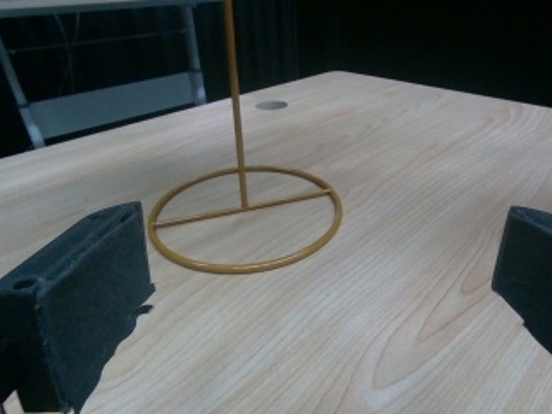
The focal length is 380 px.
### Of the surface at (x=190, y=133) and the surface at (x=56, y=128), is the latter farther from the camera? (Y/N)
Y

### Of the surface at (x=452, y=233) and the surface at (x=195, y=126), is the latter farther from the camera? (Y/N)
Y

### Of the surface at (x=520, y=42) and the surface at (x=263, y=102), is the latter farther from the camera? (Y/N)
N

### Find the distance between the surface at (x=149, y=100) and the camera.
70.3 inches

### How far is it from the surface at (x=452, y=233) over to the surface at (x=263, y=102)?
15.7 inches

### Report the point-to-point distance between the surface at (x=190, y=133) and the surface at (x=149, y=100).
56.7 inches

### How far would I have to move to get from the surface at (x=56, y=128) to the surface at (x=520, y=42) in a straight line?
67.2 inches

